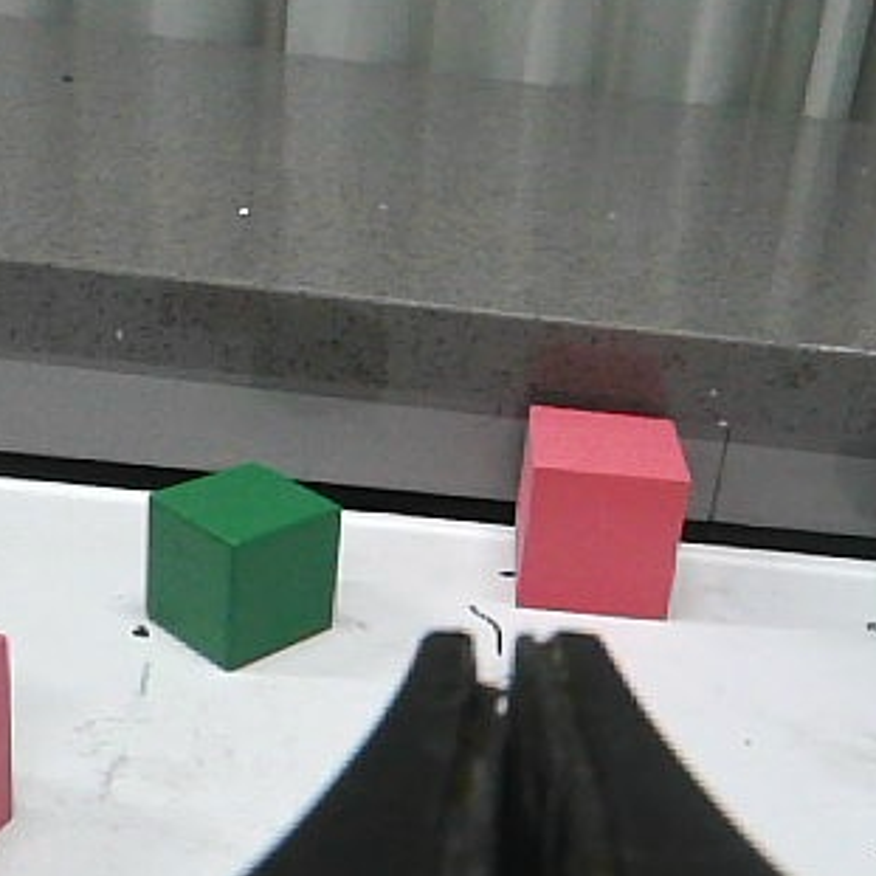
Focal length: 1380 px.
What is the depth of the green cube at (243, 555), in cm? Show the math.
Actual span ≈ 7.0 cm
Edge pixels: (243, 466), (243, 663)
Span in pixels = 663 - 466 = 197 px
Depth = focal length × actual span / span in pixels = 1380 × 7.0 / 197 = 49.0 cm
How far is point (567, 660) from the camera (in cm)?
11.3
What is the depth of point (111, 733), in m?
0.43
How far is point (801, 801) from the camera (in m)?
0.44
